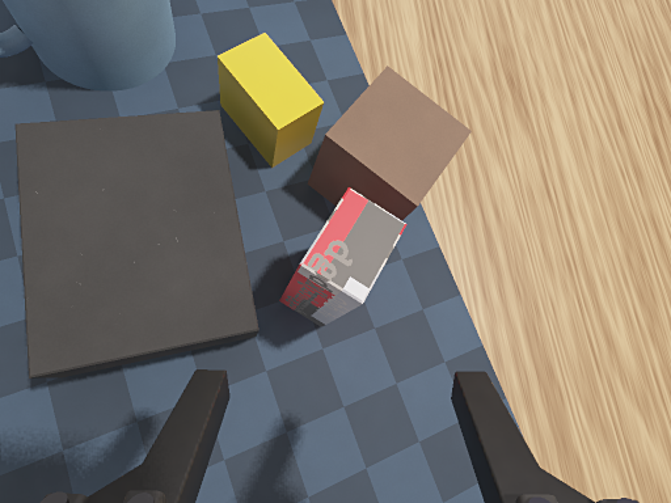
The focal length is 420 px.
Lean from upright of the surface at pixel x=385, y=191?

Around 1 degree.

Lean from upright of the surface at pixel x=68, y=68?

Around 1 degree.

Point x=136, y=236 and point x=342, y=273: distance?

Around 3.7 inches.

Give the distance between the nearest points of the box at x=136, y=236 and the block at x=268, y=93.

Around 0.6 inches.

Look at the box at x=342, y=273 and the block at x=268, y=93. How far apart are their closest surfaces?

Around 2.0 inches.

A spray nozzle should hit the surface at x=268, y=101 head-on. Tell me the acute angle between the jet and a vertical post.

Around 0 degrees.

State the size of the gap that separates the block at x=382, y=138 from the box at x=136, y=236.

Around 1.7 inches.

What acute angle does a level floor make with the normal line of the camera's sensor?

Around 70 degrees.

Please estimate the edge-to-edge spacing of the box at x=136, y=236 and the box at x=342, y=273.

Around 0.6 inches.

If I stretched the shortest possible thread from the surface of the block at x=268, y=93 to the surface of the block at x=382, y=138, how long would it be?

Around 0.6 inches.

